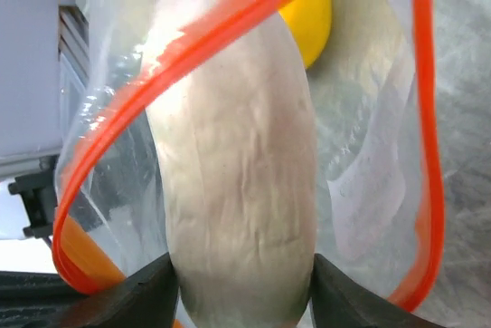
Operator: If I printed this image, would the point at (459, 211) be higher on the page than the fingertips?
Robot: Yes.
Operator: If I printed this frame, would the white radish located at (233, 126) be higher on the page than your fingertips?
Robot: Yes.
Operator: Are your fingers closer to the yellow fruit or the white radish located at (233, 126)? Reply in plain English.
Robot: That would be the white radish.
